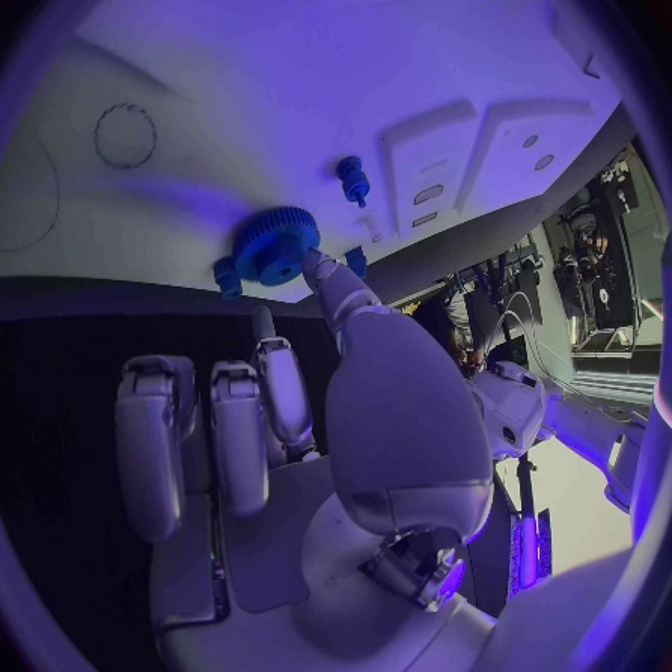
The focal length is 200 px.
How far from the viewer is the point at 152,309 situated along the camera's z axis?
144mm

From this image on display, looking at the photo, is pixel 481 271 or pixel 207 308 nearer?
pixel 207 308

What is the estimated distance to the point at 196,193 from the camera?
2.75 inches

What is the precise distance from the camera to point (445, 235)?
0.241 metres

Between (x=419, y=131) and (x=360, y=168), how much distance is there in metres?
0.034

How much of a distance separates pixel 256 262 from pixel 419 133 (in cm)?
11.1

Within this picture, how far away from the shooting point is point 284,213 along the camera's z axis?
105 mm

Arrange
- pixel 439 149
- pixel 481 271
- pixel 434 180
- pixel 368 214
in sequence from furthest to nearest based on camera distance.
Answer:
pixel 481 271 → pixel 368 214 → pixel 434 180 → pixel 439 149

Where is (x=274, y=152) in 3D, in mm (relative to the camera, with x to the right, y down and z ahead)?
(-25, -63, 71)

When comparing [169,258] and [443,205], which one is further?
[443,205]

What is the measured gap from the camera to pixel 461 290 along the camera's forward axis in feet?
3.933

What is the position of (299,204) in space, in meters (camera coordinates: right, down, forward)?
(-0.021, -0.062, 0.109)

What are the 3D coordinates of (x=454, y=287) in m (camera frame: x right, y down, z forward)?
(0.817, -0.271, 1.261)

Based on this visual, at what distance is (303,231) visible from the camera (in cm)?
11.7

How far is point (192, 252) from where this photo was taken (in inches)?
4.04

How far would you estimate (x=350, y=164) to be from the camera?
90 millimetres

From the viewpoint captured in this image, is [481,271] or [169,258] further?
[481,271]

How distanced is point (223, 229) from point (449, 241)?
29.5cm

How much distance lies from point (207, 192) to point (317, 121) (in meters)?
0.054

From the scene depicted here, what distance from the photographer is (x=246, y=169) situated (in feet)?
0.239

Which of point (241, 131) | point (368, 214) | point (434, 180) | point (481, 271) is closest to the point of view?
point (241, 131)

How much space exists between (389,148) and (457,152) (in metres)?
0.047
